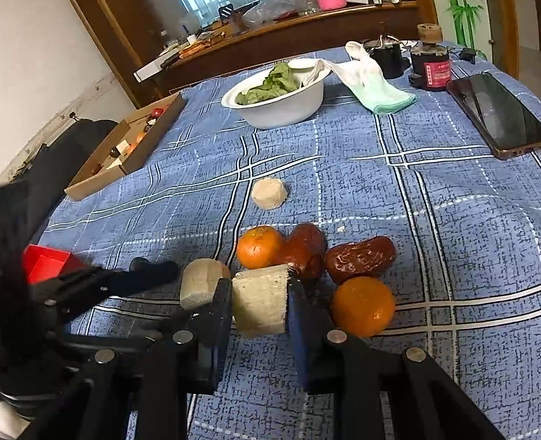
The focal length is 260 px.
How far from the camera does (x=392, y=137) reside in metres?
0.232

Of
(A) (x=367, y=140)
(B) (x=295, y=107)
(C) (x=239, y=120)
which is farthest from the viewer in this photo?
(C) (x=239, y=120)

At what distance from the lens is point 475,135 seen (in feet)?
0.629

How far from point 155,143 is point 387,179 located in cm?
42.5

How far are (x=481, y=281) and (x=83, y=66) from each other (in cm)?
188.4

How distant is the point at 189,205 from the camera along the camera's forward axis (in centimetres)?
27.3

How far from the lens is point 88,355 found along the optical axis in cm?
8.9

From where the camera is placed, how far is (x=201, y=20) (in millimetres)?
865

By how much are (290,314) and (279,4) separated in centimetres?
104.2

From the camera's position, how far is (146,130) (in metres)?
0.461

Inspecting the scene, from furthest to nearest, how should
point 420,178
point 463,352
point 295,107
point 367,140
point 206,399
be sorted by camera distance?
point 295,107
point 367,140
point 420,178
point 206,399
point 463,352

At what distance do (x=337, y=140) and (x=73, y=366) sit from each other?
0.915ft

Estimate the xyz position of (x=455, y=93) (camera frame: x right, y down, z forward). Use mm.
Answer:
(228, -152, 232)

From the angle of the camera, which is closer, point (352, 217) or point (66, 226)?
point (352, 217)

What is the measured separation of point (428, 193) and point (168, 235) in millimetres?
236

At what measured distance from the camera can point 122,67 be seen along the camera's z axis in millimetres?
1109

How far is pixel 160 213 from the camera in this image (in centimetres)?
28.4

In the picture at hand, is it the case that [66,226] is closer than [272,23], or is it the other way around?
[66,226]

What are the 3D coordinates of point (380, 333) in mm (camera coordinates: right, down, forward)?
(62, 63, 128)

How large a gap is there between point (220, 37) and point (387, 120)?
848 millimetres

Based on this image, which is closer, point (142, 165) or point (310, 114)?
point (310, 114)

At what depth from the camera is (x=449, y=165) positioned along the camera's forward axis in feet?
0.607

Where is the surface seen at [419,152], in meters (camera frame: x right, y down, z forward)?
(0.136, -0.061, 0.206)
